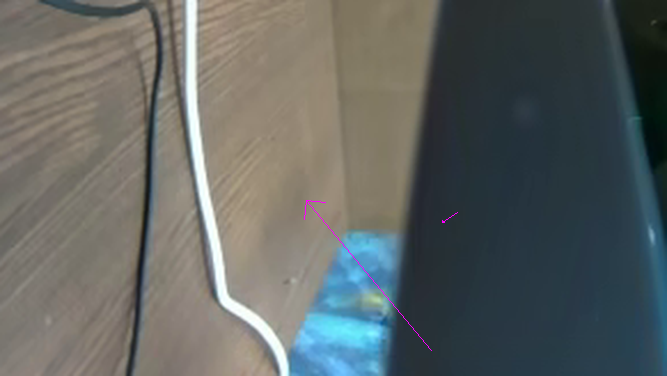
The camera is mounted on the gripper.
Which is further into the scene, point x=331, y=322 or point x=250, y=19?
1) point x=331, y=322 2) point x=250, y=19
1) point x=331, y=322
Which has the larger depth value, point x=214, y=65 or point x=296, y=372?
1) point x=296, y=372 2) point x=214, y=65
1) point x=296, y=372
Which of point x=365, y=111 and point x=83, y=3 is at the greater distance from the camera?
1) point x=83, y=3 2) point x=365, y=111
2) point x=365, y=111
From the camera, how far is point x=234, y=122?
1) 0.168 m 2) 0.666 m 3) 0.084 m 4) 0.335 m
2) 0.666 m
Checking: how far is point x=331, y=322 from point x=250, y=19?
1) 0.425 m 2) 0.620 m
2) 0.620 m
